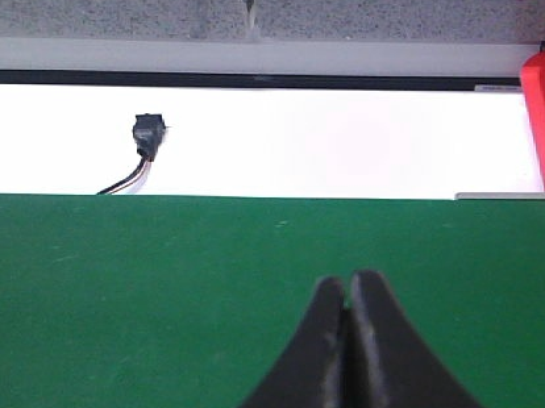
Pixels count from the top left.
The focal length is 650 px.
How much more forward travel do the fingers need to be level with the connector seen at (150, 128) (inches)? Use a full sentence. In the pointing direction, the distance still to close between the jaws and the connector seen at (150, 128) is 14.4 in.
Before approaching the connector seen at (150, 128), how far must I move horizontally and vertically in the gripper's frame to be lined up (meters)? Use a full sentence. The alignment correction needed for the connector seen at (150, 128) in the tool frame is 0.151 m to the left and 0.086 m down.
